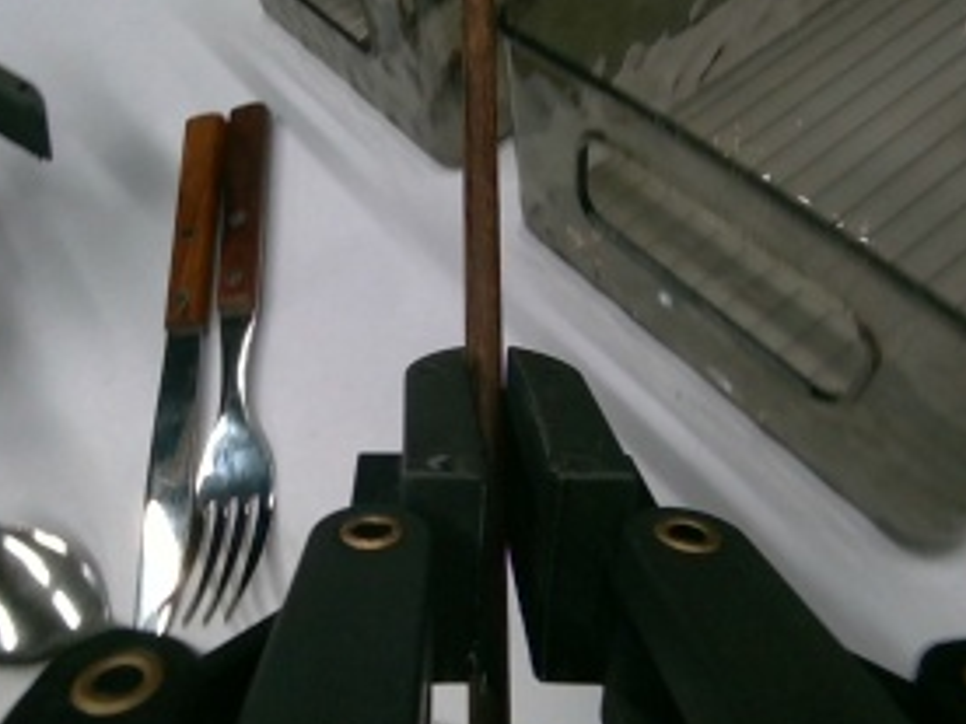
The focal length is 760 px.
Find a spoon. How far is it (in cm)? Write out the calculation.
Position in the image: (8, 603)
Edges: (12, 526), (12, 662)
Apparent size = 662 - 526 = 136 px
True size ≈ 3.6 cm
Depth = focal length · true size / apparent size = 760 · 3.6 / 136 = 20.1 cm
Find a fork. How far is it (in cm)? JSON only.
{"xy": [236, 466], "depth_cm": 22.1}
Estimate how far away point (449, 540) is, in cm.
7.4
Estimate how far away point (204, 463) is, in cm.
22.3
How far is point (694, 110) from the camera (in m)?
0.262
